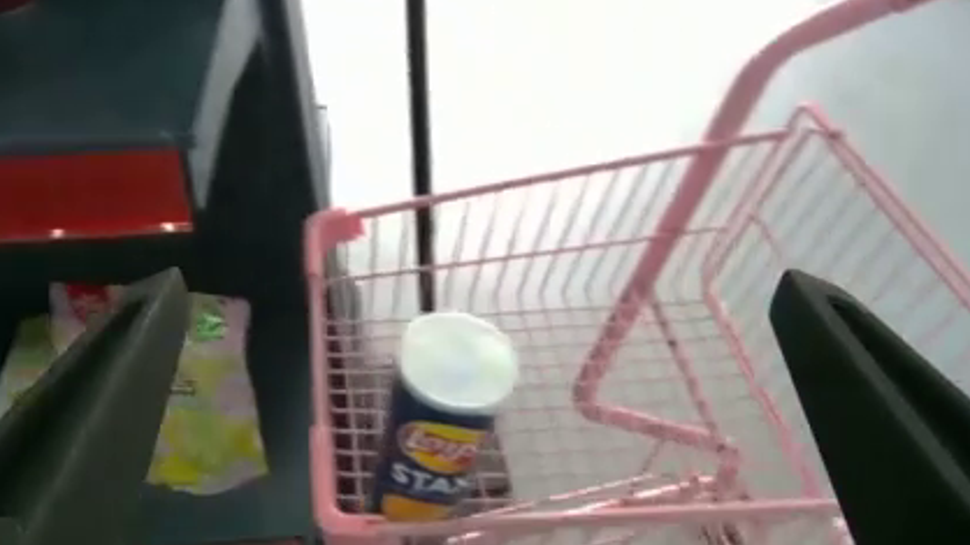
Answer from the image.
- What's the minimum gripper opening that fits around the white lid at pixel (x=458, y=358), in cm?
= 6.8
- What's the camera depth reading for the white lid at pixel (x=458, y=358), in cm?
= 42.8
